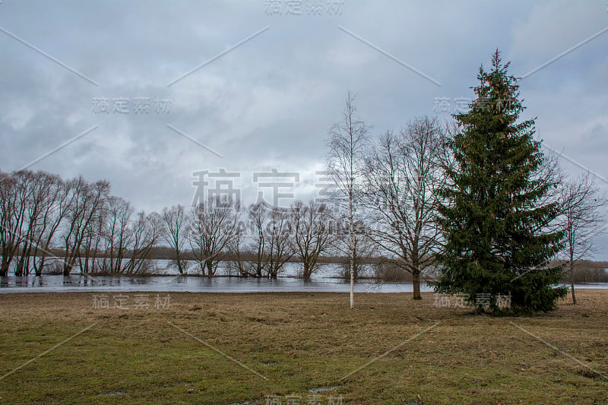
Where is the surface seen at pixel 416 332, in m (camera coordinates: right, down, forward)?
(3.10, 3.57, 10.27)

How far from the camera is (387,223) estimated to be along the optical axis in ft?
67.3

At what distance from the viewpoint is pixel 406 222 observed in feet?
65.9

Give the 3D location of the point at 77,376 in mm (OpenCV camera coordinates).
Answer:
(-3614, 2782, 5977)

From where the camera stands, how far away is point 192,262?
6291cm

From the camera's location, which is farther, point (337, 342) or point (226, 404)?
point (337, 342)

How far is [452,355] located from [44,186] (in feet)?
166

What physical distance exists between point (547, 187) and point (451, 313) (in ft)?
19.2

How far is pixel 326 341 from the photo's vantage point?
9055 mm

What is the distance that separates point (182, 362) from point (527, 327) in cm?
963

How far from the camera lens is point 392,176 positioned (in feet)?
70.8

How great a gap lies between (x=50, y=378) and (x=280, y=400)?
3.75 metres

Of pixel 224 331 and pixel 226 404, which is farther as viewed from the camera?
pixel 224 331

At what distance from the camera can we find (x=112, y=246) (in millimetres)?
54312

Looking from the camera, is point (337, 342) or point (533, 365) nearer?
point (533, 365)

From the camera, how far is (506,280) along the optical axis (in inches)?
518

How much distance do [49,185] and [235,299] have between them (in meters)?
37.9

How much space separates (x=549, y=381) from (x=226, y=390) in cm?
500

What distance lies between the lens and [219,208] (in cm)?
5547

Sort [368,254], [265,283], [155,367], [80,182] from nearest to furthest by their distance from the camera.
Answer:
[155,367], [368,254], [265,283], [80,182]

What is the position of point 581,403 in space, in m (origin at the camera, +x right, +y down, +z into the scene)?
(3.66, 2.65, 4.94)

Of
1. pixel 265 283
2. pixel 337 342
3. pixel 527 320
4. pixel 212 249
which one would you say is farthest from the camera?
pixel 212 249

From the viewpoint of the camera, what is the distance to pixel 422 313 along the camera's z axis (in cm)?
1483
